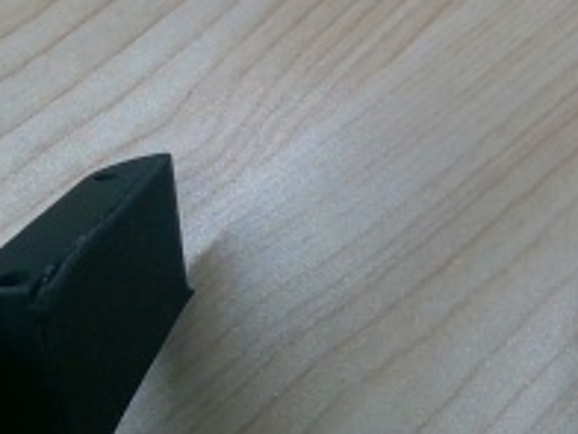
Tell me the distance from the viewpoint to the point at [222, 243]. (in centimetres) 11.0
Tell me the distance from the viewpoint to the point at [529, 178]. (in centimetres) 10.7
Tell me the distance from the viewpoint to the point at [19, 317]. (in centimetres) 6.7
Tell me the distance from the viewpoint to the point at [63, 279]. (in centimetres) 7.0
Tell me the distance from the viewpoint to the point at [131, 116]. (in centimetres) 12.2
Tell me the distance from the viewpoint to the point at [137, 432]. (in centimetres) 10.0
